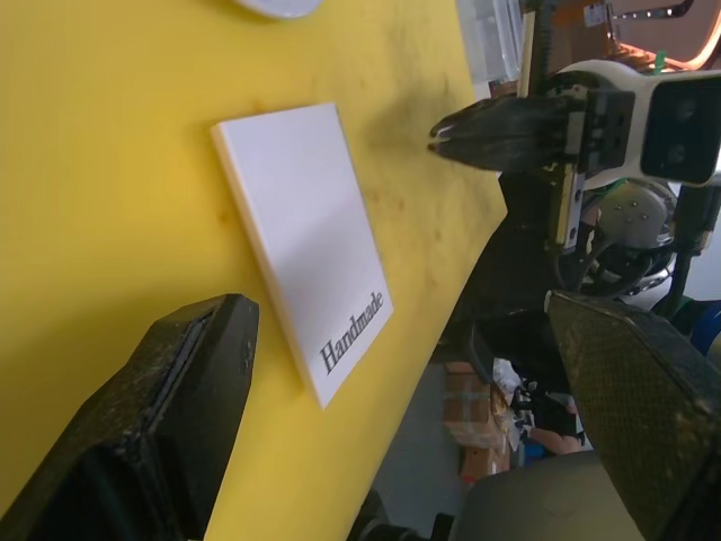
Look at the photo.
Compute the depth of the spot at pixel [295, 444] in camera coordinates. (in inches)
Somewhere near 5.2 in.

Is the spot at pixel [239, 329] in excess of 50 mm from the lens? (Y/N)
Y

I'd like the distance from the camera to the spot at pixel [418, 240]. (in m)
It's roughly 0.242 m from the lens.

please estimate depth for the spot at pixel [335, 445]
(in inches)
The spot at pixel [335, 445] sits about 5.9 in away.

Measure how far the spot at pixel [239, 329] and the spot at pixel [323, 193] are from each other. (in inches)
~2.9 in

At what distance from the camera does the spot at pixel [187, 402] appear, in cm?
It's roughly 6.3 cm from the lens.

